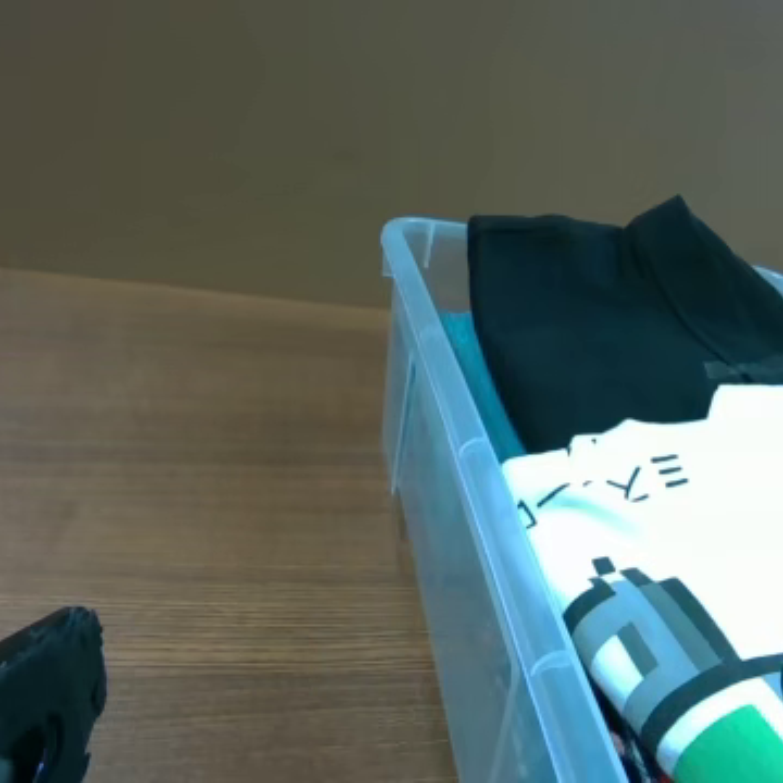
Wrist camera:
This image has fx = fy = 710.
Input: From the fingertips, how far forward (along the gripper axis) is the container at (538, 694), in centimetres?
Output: The container at (538, 694) is 3.6cm ahead.
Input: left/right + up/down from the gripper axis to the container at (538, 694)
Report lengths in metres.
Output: Shift 0.019m right and 0.052m down.
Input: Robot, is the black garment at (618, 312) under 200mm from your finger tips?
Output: no
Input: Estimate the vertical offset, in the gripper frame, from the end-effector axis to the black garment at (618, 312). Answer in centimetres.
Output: The gripper should go 5.2cm down.
